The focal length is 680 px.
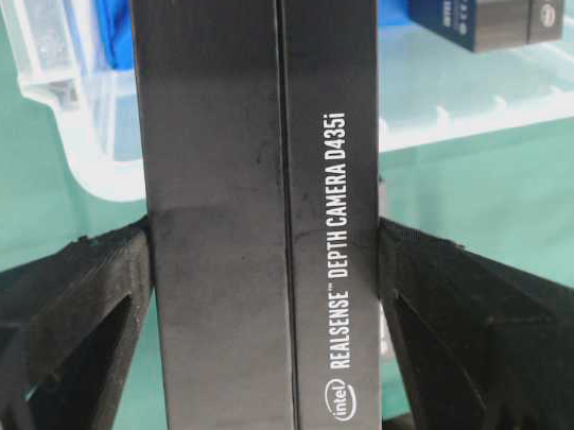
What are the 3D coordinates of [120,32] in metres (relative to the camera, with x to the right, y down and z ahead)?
(-0.098, -0.107, 0.393)

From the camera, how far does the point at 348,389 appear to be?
163mm

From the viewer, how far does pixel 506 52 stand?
0.392m

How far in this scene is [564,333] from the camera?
0.302 ft

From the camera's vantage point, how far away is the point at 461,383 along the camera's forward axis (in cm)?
12.9

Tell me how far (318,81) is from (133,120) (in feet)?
0.757

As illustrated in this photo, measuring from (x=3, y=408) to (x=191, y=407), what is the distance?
0.076m

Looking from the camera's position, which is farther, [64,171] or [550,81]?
[64,171]

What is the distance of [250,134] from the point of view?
14.7 cm

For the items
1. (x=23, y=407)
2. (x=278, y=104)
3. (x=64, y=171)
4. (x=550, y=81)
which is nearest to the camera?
(x=23, y=407)

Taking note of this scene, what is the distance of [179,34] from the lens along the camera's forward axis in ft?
0.459

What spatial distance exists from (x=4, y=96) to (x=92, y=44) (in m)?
0.109

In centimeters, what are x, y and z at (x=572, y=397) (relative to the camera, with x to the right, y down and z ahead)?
(3.7, 2.4, 8.9)

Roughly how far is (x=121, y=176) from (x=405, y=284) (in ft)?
0.628

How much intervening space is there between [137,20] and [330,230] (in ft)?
0.202

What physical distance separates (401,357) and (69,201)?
0.361 metres

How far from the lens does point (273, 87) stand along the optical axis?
145mm

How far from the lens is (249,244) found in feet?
0.501

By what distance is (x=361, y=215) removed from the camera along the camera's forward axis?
15.3cm

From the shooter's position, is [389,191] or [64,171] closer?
[64,171]

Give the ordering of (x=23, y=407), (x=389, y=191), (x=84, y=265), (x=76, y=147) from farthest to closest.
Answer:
(x=389, y=191)
(x=76, y=147)
(x=84, y=265)
(x=23, y=407)

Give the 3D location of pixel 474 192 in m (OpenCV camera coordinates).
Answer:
(0.148, -0.018, 0.539)

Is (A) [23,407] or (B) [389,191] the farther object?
(B) [389,191]
